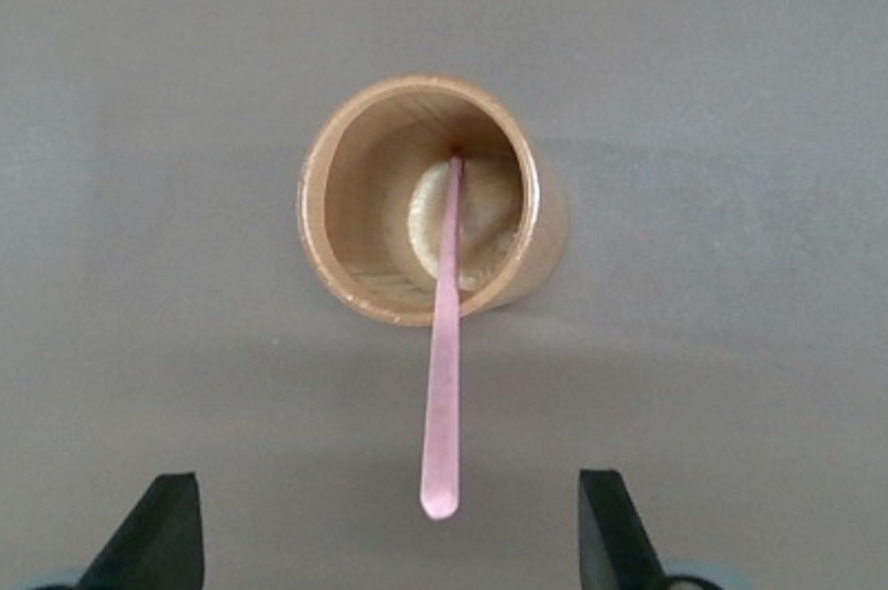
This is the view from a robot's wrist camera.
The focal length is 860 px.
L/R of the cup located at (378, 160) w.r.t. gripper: left
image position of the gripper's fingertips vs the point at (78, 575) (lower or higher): higher
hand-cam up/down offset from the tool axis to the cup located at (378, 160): 51 mm up
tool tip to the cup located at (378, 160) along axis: 186 mm
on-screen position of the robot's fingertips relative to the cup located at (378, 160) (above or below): below
